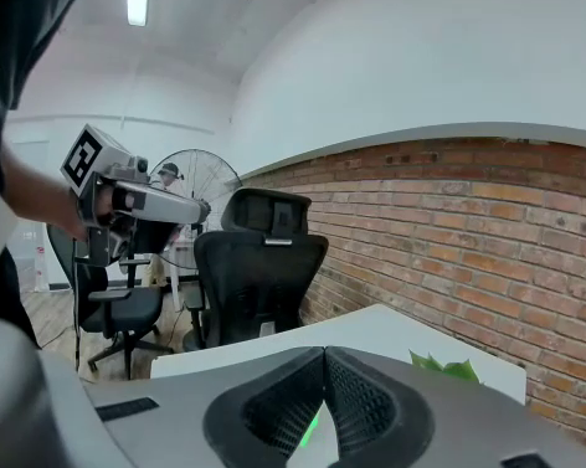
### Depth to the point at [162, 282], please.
2186 millimeters

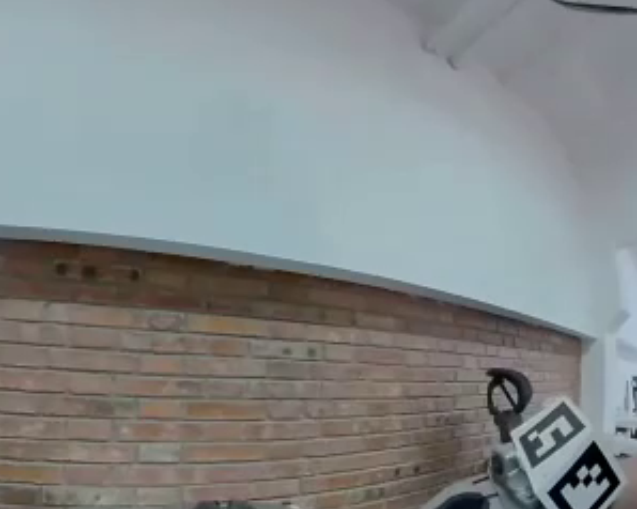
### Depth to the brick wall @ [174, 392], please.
704 millimeters

